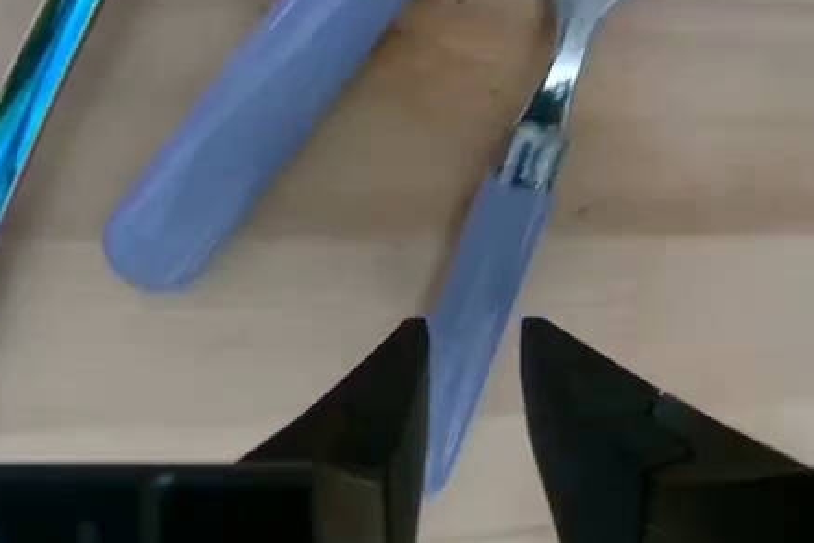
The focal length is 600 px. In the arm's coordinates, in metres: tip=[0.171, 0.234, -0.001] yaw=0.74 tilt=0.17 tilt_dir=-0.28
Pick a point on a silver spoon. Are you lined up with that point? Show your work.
Silver spoon: pixel (526, 178)
Going straight down, the gripper lands at: (478, 321)
Error right in the image ~ 0.008 m
Error up in the image ~ 0.028 m
Image right, in the arm's axes = (cos(yaw), sin(yaw)) = (cos(0.74), sin(0.74)) = (0.738, 0.674)
Image up, in the arm's axes = (-sin(yaw), cos(yaw)) = (-0.674, 0.738)
Move = error right * image right + error up * image up = 0.008 * (0.738, 0.674) + 0.028 * (-0.674, 0.738) = (-0.013, 0.026) m
Target = tip + move = (0.171, 0.234) + (-0.013, 0.026) = (0.158, 0.260) m
Distance to move = sqrt((-0.013)**2 + 0.026**2) = 0.029 m
Lined up (within 0.02 m)? 0.029 >= 0.02, so no
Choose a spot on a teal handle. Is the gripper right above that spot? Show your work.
Teal handle: pixel (8, 143)
Going straight down, the gripper lands at: (478, 321)
Error right in the image ~ -0.074 m
Error up in the image ~ 0.038 m
Image right, in the arm's axes = (cos(yaw), sin(yaw)) = (cos(0.74), sin(0.74)) = (0.738, 0.674)
Image up, in the arm's axes = (-sin(yaw), cos(yaw)) = (-0.674, 0.738)
Move = error right * image right + error up * image up = -0.074 * (0.738, 0.674) + 0.038 * (-0.674, 0.738) = (-0.080, -0.022) m
Target = tip + move = (0.171, 0.234) + (-0.080, -0.022) = (0.091, 0.212) m
Distance to move = sqrt((-0.080)**2 + (-0.022)**2) = 0.083 m
Lined up (within 0.02 m)? 0.083 >= 0.02, so no
